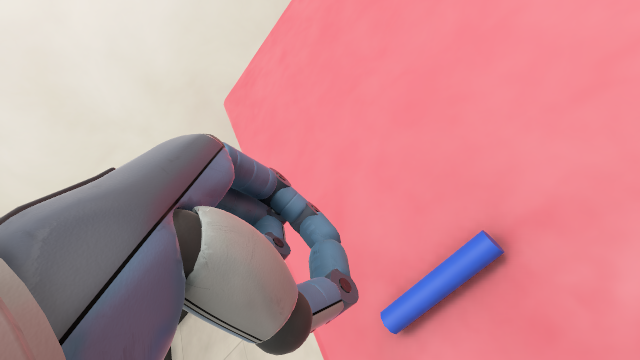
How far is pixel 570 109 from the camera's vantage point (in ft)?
0.607

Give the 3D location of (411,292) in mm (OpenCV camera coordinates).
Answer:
(54, 66, 199)

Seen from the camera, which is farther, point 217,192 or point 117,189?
point 217,192

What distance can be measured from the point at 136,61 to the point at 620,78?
4.167ft

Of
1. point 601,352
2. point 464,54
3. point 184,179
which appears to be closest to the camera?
point 184,179

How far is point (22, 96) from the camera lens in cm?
106.3

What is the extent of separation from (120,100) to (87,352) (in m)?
1.345

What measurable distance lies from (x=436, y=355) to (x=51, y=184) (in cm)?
152.5

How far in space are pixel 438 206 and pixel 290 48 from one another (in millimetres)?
309

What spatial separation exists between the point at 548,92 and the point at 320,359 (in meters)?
1.219

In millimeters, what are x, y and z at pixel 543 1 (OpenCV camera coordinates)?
(144, -115, 216)

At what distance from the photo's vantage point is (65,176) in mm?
1269

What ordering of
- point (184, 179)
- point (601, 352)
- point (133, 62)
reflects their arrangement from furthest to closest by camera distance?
point (133, 62) → point (601, 352) → point (184, 179)

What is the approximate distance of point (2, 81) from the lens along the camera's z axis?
102.0 cm

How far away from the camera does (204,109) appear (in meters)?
1.316

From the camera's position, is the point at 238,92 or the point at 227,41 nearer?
the point at 238,92

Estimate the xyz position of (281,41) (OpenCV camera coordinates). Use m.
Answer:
(-0.053, -0.190, 0.461)

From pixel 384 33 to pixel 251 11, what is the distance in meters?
1.005

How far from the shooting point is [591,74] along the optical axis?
18.3cm

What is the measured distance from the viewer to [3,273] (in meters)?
0.046

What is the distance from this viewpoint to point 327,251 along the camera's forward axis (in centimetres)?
13.1

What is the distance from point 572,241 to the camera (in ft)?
0.543

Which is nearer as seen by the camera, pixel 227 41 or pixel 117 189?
pixel 117 189
